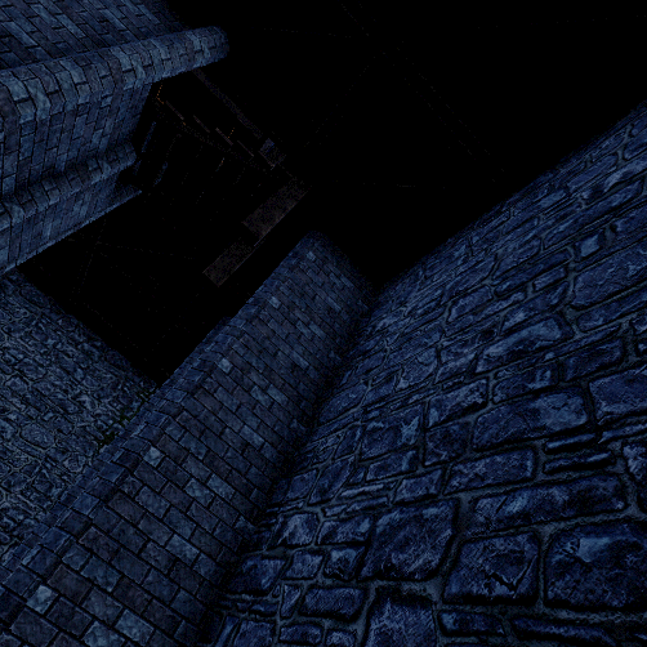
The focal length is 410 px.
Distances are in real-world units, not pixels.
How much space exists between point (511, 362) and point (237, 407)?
3.41 m

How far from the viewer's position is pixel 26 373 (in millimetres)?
12822

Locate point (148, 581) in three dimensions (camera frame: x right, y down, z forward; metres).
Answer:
(-1.75, 2.58, 4.03)

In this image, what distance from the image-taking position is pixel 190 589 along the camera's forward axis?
4.22 m

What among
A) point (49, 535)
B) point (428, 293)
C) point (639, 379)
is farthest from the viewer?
point (428, 293)

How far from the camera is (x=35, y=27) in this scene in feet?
15.7

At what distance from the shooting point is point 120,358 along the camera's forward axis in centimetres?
1482

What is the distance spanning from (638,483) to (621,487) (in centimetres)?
8

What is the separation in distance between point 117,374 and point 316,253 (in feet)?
34.1

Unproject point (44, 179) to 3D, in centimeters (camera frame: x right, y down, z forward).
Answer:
(-360, -185, 516)

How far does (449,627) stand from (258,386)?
3919 mm

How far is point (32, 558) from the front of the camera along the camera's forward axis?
3685 millimetres

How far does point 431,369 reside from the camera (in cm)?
451

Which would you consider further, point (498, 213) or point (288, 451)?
point (498, 213)

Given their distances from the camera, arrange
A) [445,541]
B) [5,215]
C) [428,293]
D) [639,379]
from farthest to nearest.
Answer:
[428,293]
[5,215]
[445,541]
[639,379]

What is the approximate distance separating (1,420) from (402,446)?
13266 mm

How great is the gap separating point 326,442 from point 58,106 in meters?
4.88

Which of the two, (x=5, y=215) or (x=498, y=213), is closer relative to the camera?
(x=5, y=215)

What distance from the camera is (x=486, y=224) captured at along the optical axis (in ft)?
21.0

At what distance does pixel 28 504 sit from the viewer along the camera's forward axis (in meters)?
11.5

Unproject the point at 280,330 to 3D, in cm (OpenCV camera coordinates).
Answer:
(-69, 12, 646)

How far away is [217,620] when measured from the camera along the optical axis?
4084 mm

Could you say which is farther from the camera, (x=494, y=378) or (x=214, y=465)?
(x=214, y=465)
